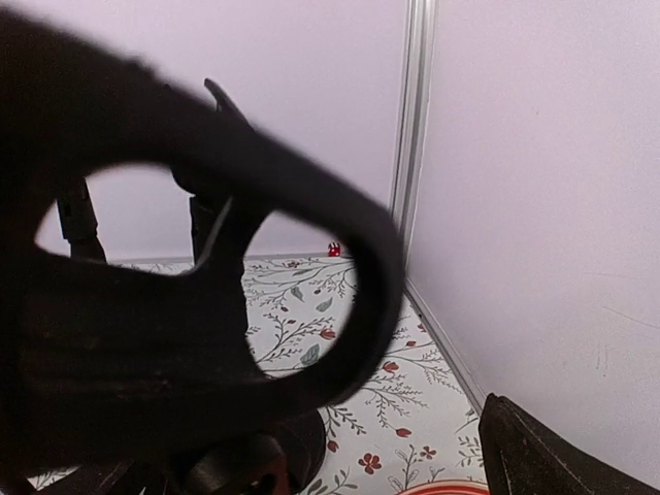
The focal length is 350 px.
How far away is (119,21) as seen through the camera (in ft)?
1.114

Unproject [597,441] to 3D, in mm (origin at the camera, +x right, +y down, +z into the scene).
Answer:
(189, 139, 172)

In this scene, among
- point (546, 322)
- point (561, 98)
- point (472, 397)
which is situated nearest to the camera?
point (561, 98)

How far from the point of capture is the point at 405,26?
0.417 metres

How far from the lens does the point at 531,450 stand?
0.211 ft

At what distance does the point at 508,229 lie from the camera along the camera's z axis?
0.986 feet

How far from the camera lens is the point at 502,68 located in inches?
11.14

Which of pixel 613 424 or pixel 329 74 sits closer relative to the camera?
pixel 613 424

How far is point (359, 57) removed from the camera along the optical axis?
429 millimetres

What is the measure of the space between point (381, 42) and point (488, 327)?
38.5 cm

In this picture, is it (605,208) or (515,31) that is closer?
(605,208)

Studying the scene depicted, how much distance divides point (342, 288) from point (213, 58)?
0.341 metres

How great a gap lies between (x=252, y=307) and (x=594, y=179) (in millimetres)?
352

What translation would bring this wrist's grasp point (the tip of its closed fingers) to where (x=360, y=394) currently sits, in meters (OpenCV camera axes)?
(0.024, 0.075, 0.190)

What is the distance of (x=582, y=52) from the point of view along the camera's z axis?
0.185 metres

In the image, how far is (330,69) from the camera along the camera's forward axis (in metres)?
0.430

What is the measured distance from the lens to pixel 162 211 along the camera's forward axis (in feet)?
1.540

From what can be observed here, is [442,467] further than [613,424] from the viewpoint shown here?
Yes

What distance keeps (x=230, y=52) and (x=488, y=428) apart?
1.535 feet

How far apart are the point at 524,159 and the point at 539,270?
98 millimetres

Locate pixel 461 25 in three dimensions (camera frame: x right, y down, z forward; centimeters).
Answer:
(15.3, -26.0, 33.9)

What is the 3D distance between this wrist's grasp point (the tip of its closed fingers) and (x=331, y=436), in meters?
0.177

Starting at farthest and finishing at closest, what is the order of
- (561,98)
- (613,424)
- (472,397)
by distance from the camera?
(472,397) > (561,98) > (613,424)

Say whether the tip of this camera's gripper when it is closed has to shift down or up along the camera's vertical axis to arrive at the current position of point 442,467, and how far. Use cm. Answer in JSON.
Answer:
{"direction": "down", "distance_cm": 11.2}

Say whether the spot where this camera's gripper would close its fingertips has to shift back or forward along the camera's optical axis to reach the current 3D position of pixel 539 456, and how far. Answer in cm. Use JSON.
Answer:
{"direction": "back", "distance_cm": 3.3}

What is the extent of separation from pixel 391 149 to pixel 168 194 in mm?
328

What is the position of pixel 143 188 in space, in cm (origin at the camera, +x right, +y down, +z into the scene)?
(-26.7, -8.2, 44.7)
